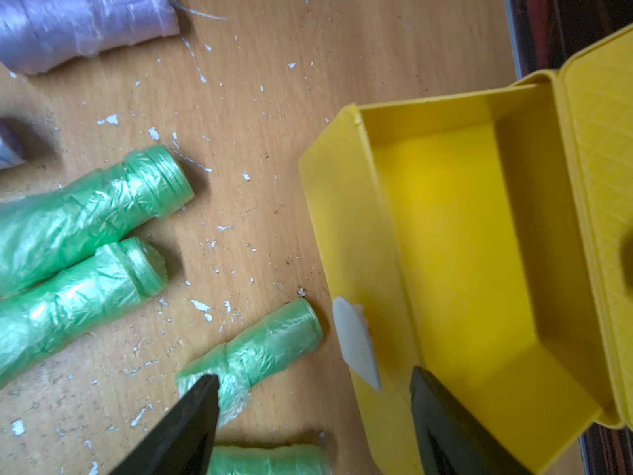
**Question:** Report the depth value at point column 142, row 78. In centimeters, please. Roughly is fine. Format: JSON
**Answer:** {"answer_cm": 19}

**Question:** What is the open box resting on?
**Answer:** A wooden surface

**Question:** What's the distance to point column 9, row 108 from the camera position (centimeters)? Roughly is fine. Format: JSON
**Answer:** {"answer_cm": 16}

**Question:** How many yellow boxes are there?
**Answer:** One

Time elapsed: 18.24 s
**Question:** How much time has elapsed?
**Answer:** The elapsed time is 18.24 s.

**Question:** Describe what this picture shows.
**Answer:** A gripper is held over a wooden surface with an open yellow box, several green and purple rolls wrapped in thin plastic, and scattered white flakes.

